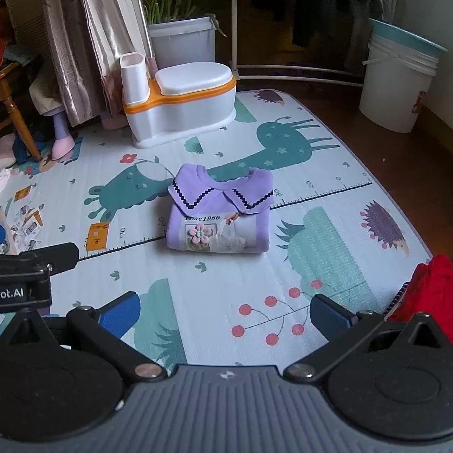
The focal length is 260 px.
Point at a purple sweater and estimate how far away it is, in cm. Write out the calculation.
Location: (214, 215)
Edge pixels: (172, 206), (269, 212)
Apparent size = √((269 - 172)² + (212 - 206)²) = 97 px
Real size ≈ 20.3 cm
Distance = focal length × real size / apparent size = 260 × 20.3 / 97 = 54.4 cm
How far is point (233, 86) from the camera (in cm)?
75.7
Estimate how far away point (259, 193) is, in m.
0.545
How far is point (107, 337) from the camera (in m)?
0.068
